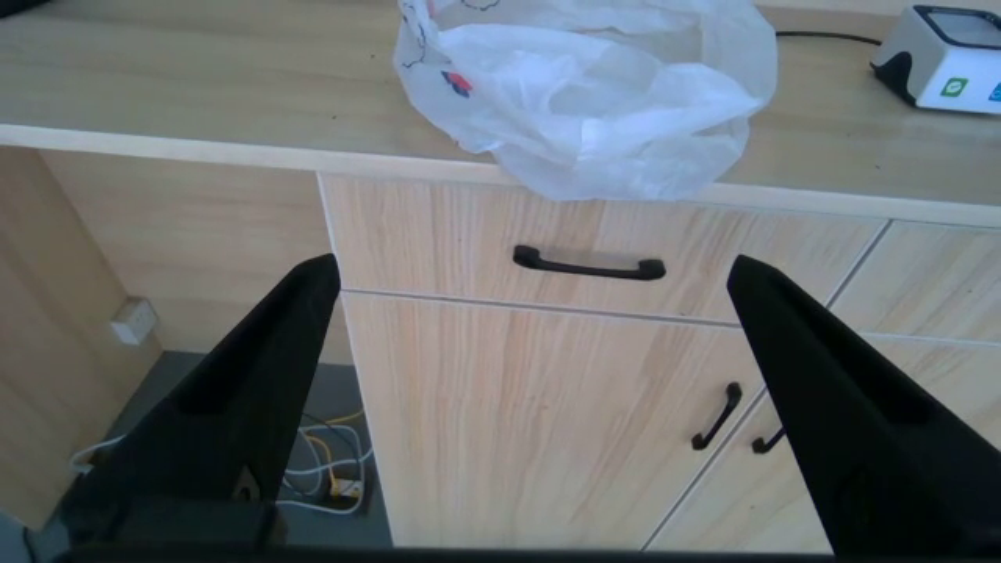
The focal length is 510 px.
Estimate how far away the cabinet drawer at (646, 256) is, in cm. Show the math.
Real span: about 43.4 cm
Endpoints: (334, 230), (845, 274)
Span in pixels = sqrt((845 - 334)^2 + (274 - 230)^2) = 513 px
Distance = focal length * real span / span in pixels = 510 * 43.4 / 513 = 43.1 cm
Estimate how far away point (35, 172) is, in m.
0.887
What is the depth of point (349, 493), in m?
1.093
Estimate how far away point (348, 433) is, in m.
1.167
